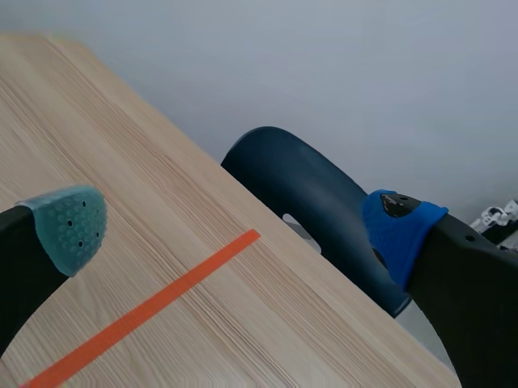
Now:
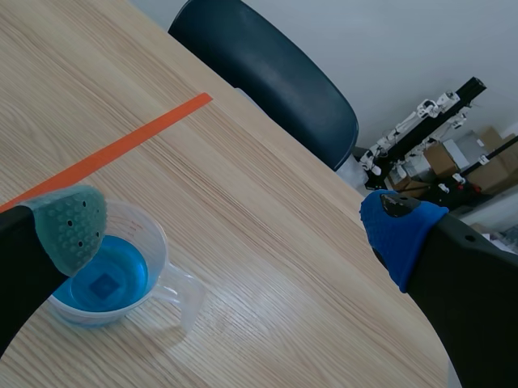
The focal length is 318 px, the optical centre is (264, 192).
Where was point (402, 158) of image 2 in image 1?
hidden
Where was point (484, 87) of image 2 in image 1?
out of view
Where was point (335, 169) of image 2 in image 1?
[395, 315]
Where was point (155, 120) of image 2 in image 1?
[200, 265]
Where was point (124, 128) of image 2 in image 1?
[166, 277]
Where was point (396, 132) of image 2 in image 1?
hidden
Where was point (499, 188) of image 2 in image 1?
out of view
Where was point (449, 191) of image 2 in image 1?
out of view
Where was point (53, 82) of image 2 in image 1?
[106, 229]
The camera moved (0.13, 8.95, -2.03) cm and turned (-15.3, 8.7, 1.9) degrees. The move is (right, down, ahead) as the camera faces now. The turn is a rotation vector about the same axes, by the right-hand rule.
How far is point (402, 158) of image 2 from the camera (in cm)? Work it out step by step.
Same point in image 1: hidden, so can't triangulate
Estimated depth ≈ 182.8 cm
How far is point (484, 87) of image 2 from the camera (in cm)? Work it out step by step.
Same point in image 1: out of view, so can't triangulate
Estimated depth ≈ 141.0 cm
